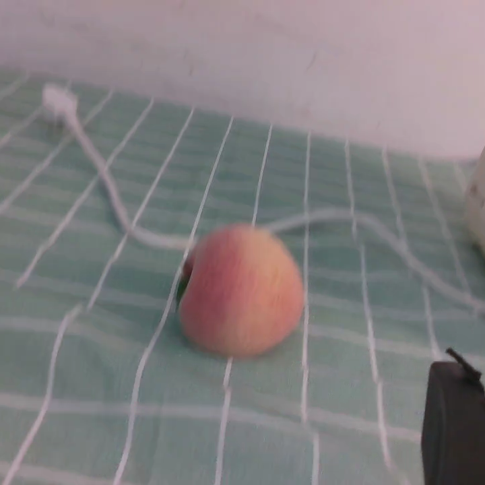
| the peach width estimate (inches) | 3 |
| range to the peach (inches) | 13 |
